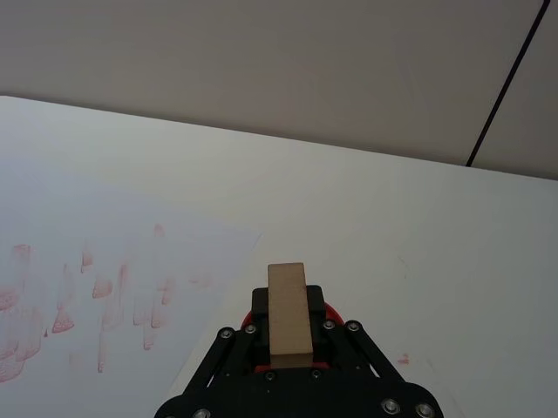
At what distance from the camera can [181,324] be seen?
22.0cm

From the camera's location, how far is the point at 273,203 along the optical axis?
0.301 m

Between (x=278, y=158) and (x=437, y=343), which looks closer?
(x=437, y=343)

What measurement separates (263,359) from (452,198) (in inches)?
9.57

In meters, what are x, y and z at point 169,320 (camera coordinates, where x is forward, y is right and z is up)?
(0.221, -0.070, -0.072)

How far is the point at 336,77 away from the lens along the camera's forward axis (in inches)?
12.62

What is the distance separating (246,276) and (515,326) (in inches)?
7.25

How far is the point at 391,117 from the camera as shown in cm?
33.4

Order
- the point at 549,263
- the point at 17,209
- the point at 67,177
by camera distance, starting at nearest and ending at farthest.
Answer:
1. the point at 549,263
2. the point at 17,209
3. the point at 67,177

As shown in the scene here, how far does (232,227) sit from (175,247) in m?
0.047

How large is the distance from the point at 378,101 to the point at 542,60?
0.127m

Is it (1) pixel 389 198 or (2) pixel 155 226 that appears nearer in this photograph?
(2) pixel 155 226

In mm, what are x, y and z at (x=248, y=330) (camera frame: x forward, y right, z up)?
(146, -12, -52)

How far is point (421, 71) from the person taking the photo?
0.297 metres

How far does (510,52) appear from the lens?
0.269 metres

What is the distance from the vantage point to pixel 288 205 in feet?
0.985

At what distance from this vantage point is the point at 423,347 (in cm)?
21.4

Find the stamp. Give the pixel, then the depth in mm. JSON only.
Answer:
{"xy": [289, 311], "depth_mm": 151}
